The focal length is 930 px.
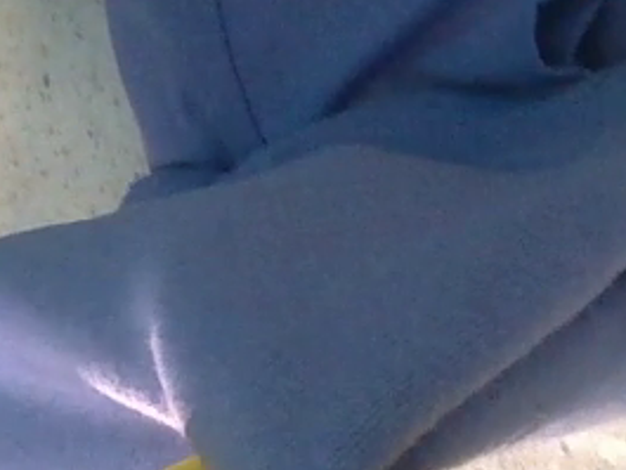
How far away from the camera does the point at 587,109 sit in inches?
8.11

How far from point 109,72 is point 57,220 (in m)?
0.070

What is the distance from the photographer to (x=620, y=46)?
223mm

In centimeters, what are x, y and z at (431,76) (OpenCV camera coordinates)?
(3.1, -4.2, 24.5)

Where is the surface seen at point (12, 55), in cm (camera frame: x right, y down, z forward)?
(-11.9, -7.1, 35.7)

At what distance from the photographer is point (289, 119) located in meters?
0.274

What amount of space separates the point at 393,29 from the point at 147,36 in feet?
0.301

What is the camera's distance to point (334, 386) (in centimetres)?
8.8

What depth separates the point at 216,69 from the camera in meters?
0.286

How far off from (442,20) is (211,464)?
7.15 inches

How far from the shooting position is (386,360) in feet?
0.304

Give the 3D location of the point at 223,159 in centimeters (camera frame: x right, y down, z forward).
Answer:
(-2.9, -2.4, 29.4)

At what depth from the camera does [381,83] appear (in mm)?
256

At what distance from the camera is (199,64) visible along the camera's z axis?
28.9 cm

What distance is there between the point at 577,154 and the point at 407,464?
128 mm

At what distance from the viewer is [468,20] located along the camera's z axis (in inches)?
9.37
